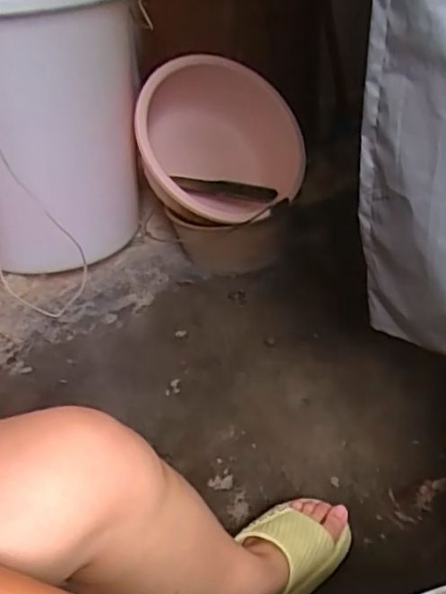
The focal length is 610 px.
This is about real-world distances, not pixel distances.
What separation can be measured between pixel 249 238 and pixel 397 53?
2.285 ft

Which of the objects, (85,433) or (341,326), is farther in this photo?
(341,326)

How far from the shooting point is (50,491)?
0.333m

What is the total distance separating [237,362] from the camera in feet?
3.301

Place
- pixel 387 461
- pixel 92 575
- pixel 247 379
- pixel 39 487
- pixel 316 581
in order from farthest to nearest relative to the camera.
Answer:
1. pixel 247 379
2. pixel 387 461
3. pixel 316 581
4. pixel 92 575
5. pixel 39 487

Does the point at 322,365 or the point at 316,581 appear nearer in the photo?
the point at 316,581

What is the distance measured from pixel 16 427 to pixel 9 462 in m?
0.025

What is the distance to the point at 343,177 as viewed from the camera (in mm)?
1381

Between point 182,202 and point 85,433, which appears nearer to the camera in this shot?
point 85,433

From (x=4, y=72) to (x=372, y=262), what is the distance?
652 millimetres

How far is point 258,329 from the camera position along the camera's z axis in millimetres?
1068

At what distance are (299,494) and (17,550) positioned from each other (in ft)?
1.707

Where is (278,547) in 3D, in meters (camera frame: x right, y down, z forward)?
(0.063, 0.283, 0.669)

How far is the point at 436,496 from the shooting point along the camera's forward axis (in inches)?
30.65

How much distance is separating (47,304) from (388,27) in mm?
876

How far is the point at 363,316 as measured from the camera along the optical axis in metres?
1.033

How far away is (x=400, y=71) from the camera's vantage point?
1.567ft

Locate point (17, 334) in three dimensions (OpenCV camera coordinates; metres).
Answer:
(-0.375, 0.069, 1.126)

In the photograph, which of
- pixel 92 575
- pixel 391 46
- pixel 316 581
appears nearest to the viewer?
pixel 92 575

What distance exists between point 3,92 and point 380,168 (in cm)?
67.1

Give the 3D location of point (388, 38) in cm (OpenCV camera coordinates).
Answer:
(12.5, -19.5, 46.6)

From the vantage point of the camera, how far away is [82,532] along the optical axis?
0.348 meters

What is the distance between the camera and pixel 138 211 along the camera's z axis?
1.314 m
